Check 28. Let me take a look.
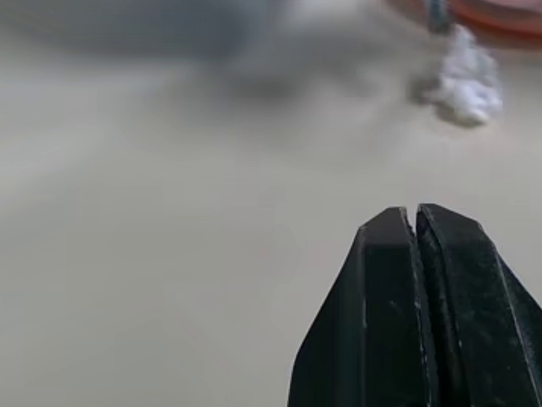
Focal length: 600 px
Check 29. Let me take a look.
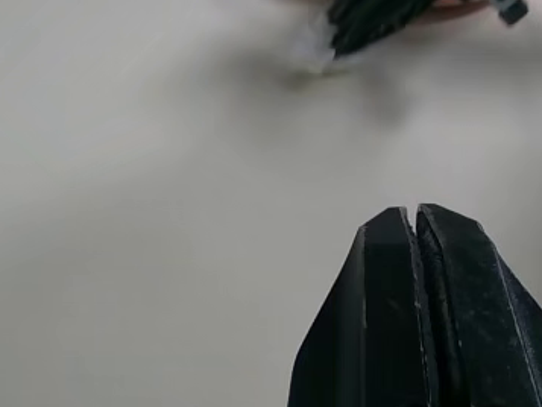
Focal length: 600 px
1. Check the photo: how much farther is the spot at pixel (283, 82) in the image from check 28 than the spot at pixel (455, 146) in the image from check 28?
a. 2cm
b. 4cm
b
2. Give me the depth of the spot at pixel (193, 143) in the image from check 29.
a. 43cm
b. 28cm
b
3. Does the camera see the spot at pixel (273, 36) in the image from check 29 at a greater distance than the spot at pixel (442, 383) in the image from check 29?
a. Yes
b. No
a
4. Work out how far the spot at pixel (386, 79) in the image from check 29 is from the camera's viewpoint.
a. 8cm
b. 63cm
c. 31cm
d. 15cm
c
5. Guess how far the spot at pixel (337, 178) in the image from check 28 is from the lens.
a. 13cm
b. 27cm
b
